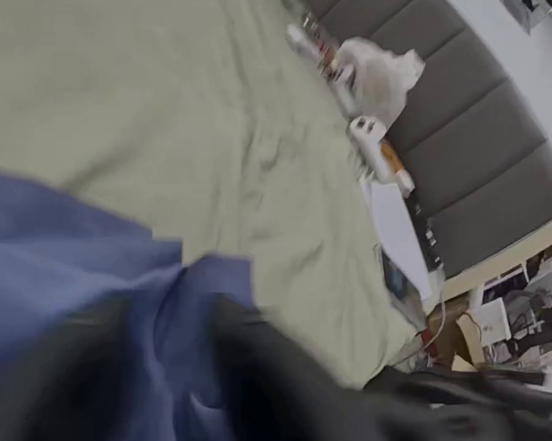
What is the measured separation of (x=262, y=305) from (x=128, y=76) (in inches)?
7.63

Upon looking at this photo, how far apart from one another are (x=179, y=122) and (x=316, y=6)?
927mm

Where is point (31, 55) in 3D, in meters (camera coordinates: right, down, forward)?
(-0.147, -0.099, 0.158)

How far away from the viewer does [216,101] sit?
30.6 centimetres

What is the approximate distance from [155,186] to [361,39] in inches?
34.50

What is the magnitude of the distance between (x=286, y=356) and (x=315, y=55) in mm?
720

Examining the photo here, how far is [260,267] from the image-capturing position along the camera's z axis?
0.864 feet

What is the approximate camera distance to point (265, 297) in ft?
0.834

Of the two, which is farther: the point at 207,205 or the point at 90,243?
the point at 207,205

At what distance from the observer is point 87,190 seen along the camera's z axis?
164mm

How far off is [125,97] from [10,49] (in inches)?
3.40

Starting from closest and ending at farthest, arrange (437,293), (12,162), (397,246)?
(12,162) → (397,246) → (437,293)

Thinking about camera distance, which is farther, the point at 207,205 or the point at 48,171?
the point at 207,205

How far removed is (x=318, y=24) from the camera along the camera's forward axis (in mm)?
911

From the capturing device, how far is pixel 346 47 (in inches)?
28.22

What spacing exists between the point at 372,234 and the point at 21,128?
430mm

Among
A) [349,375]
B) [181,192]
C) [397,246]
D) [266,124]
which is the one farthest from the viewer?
[397,246]

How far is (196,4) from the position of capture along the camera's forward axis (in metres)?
0.380

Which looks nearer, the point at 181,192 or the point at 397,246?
the point at 181,192

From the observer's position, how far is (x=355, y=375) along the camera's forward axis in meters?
0.317

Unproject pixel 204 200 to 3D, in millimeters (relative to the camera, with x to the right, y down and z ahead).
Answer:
(-49, -13, 237)

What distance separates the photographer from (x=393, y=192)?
2.091 feet

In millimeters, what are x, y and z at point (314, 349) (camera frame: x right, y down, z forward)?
(35, 104, 279)
